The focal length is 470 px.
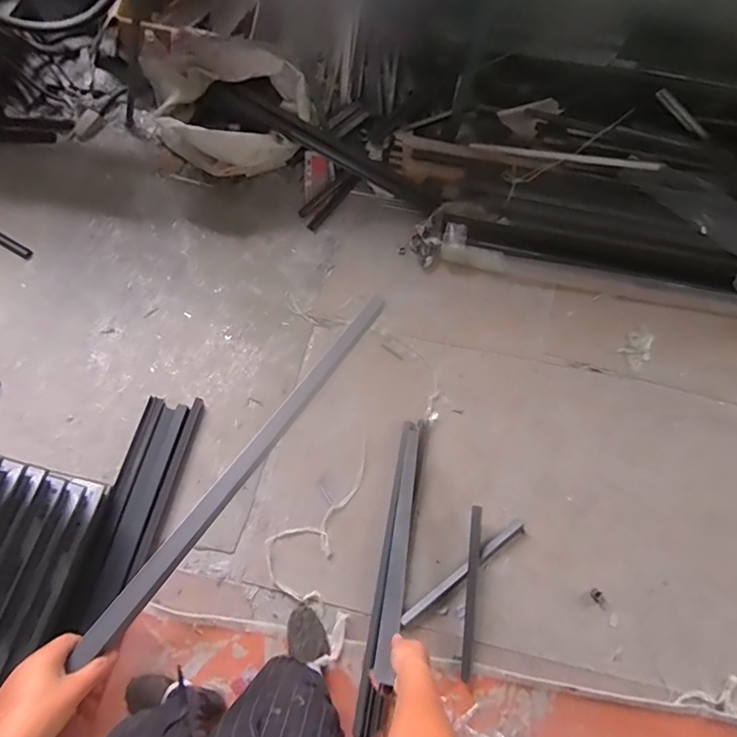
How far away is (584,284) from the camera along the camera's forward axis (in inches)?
66.72

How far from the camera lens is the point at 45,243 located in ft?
5.441

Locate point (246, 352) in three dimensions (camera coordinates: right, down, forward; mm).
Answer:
(-398, -51, 1541)

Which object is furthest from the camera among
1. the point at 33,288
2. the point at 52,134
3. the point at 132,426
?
the point at 52,134

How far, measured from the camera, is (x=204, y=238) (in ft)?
5.549

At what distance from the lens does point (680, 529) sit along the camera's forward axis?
1466 mm

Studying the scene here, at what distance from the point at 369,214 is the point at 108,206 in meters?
0.979

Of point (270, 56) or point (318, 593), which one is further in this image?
point (270, 56)

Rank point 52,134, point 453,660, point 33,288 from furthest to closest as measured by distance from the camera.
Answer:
point 52,134 > point 33,288 > point 453,660

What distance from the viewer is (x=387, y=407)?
1.464m

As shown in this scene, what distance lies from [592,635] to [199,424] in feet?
4.231

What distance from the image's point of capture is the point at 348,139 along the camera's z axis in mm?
1725

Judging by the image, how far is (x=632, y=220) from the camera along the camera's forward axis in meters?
1.629

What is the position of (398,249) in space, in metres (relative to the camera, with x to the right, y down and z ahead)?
(0.107, -0.425, 1.679)

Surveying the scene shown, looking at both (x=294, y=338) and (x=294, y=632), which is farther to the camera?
(x=294, y=338)

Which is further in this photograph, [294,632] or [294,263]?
[294,263]

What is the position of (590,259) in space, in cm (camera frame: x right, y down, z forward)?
(80.6, -39.6, 171.1)

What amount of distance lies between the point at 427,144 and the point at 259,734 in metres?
1.707

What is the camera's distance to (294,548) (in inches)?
53.86

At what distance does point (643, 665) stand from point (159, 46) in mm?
2453

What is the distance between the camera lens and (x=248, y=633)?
1.267m

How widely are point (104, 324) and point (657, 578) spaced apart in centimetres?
190.5

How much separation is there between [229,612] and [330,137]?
1.587 m
